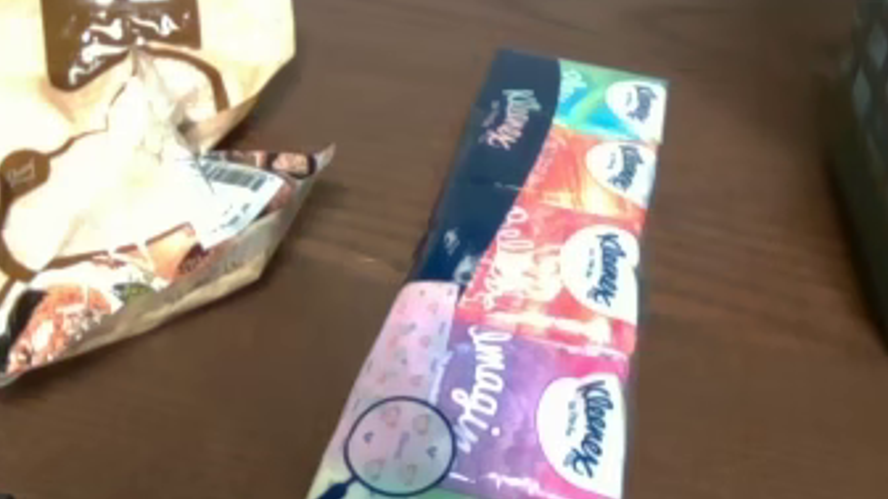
the red packet at (x=553, y=289) est. width: 4.5 cm
nearer to lens (the red packet at (x=553, y=289) / the brown snack pouch at (x=107, y=67)): The red packet
spatial distance the red packet at (x=553, y=289) to the brown snack pouch at (x=107, y=67): 24.3 cm
